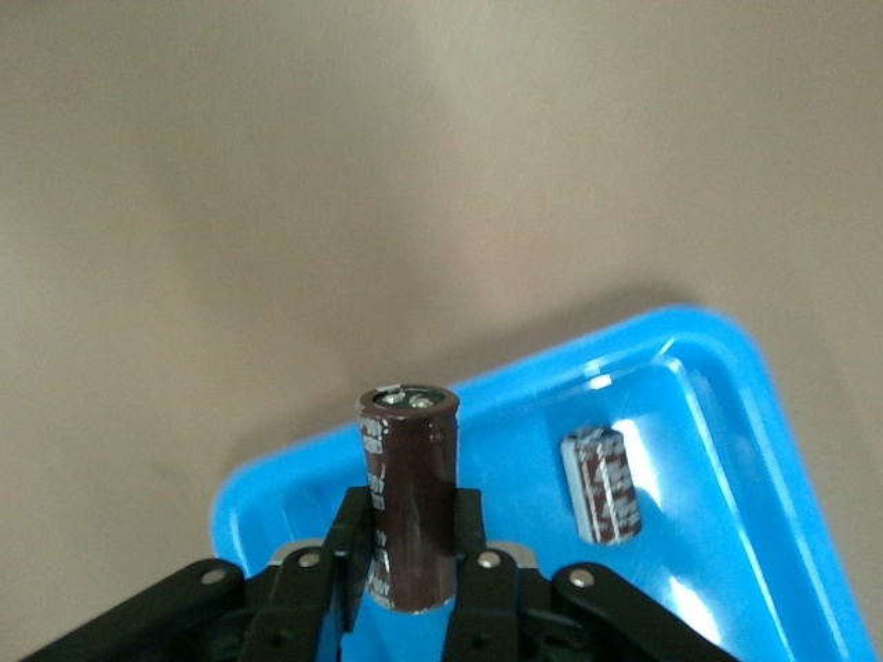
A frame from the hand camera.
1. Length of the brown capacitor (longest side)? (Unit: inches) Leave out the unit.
2.5
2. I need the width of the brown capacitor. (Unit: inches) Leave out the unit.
0.9
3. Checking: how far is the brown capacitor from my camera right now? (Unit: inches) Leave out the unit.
5.7
